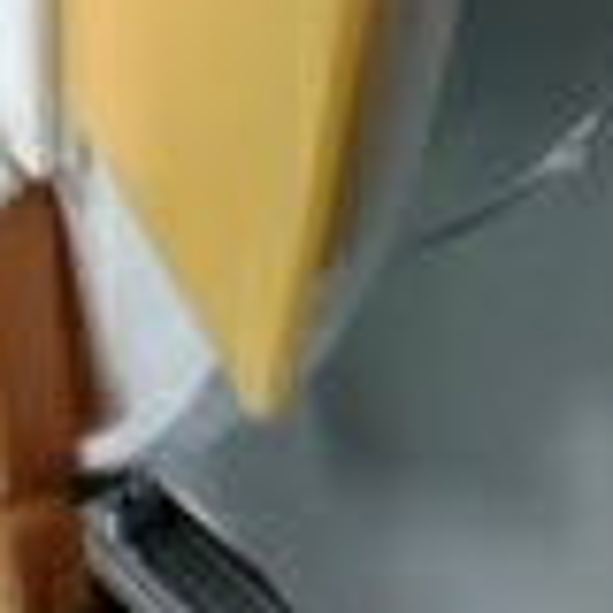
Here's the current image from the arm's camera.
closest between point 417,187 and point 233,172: Point 233,172
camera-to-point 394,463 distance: 295 millimeters
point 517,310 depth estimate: 247 millimeters
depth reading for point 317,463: 323 millimeters
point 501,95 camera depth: 226 millimeters
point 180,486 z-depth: 388 millimeters
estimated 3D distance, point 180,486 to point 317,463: 81 millimeters
